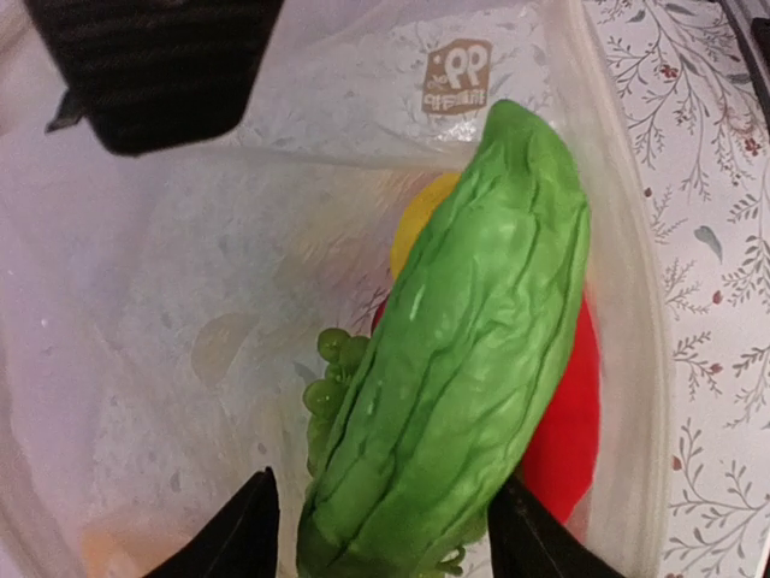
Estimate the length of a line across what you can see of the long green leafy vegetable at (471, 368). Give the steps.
Actual size ≈ 3.8 cm
Opposite edges: (378, 326), (547, 403)
Apparent size = sqrt((547 - 378)^2 + (403 - 326)^2) = 186 px
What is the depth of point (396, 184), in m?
0.335
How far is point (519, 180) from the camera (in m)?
0.080
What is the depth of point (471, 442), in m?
0.074
